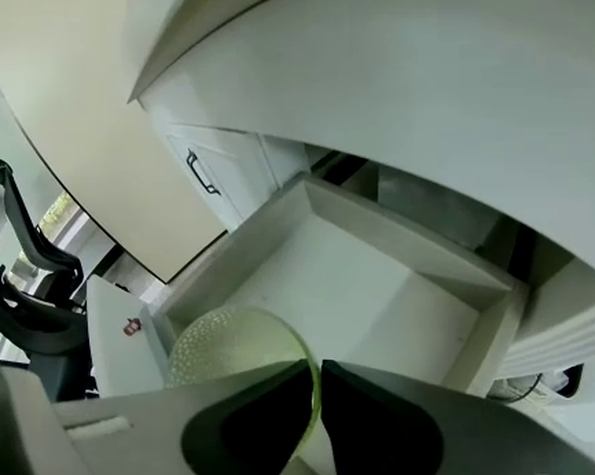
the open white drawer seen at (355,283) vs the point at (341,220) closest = open white drawer seen at (355,283)
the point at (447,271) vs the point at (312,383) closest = point at (312,383)
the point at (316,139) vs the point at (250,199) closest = point at (316,139)
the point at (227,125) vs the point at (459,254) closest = point at (459,254)
